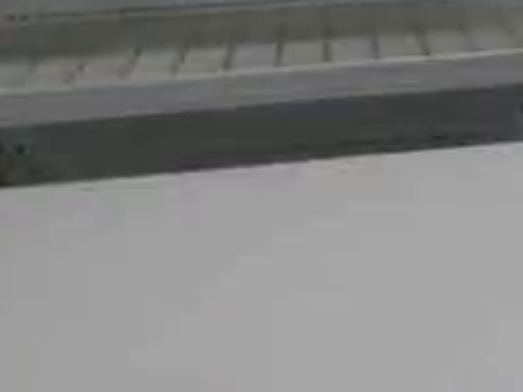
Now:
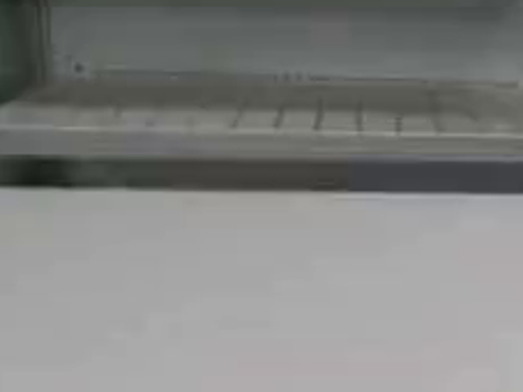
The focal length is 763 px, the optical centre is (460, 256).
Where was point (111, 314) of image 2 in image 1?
out of view
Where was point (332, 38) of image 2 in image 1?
out of view
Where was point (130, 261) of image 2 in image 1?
[1, 319]
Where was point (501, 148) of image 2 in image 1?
[502, 68]
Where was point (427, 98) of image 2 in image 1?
[405, 13]
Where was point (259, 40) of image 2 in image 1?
out of view
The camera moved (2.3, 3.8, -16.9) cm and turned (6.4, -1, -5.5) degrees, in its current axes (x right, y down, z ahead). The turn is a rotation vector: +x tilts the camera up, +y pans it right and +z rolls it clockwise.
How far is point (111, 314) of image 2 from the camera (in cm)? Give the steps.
Same point in image 1: out of view, so can't triangulate
Depth: about 40.7 cm
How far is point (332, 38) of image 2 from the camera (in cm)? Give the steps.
Same point in image 1: out of view, so can't triangulate
Depth: about 134.6 cm
